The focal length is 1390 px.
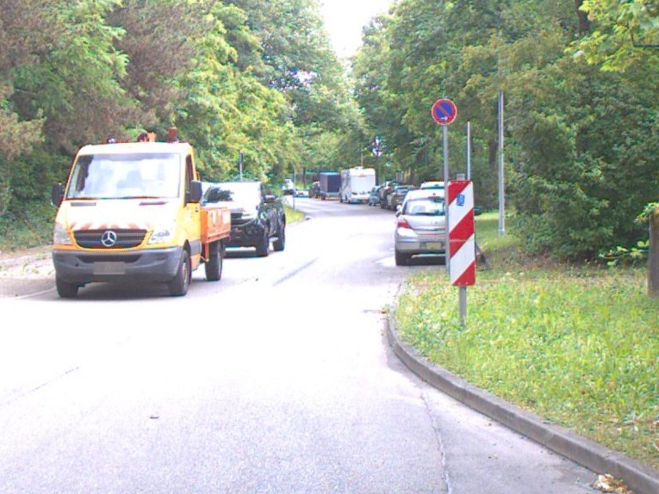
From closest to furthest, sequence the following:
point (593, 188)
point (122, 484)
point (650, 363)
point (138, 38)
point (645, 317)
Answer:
1. point (122, 484)
2. point (650, 363)
3. point (645, 317)
4. point (593, 188)
5. point (138, 38)

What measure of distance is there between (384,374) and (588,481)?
4.75 metres

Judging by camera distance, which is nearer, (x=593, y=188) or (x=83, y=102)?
(x=593, y=188)

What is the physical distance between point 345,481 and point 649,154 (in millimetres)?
16137

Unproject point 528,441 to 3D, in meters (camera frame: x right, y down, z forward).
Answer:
(1.24, 1.15, 8.70)

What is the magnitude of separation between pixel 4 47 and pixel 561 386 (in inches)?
685

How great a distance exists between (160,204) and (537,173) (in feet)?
22.5

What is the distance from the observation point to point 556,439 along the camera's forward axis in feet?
27.6

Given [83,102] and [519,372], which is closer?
[519,372]

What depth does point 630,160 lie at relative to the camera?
2555 cm

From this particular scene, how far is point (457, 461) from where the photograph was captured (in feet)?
26.5

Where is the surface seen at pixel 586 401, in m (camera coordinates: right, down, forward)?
(1.75, 1.00, 9.50)

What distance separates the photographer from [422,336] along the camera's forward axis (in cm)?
1306

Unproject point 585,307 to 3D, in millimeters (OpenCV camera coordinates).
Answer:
(2627, 590, 14310)

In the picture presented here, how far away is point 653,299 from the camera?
1509cm

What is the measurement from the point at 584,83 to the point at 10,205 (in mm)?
17456

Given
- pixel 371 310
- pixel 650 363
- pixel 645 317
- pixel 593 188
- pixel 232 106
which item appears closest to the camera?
pixel 650 363

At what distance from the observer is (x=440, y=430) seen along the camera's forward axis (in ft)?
30.3

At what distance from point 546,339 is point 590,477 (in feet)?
17.4

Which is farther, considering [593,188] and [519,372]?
[593,188]

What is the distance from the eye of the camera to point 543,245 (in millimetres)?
25817

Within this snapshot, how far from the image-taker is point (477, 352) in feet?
39.7

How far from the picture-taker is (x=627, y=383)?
1019cm
